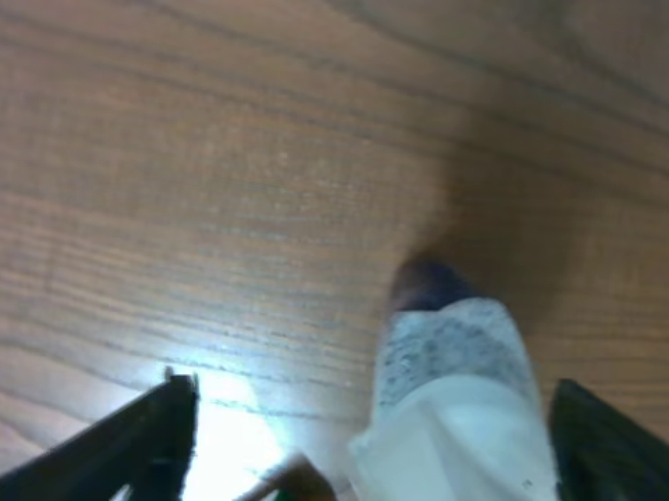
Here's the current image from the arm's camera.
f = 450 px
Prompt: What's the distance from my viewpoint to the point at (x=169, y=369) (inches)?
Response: I'd estimate 9.3 in.

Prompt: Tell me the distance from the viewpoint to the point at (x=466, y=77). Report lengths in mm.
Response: 213 mm from the camera.

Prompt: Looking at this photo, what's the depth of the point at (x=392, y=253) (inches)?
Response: About 8.7 in.

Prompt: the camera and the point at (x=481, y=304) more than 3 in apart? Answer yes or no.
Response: Yes.

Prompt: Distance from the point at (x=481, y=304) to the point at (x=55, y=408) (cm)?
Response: They're about 22.9 cm apart.

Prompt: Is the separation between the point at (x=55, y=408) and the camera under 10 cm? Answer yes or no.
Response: No.

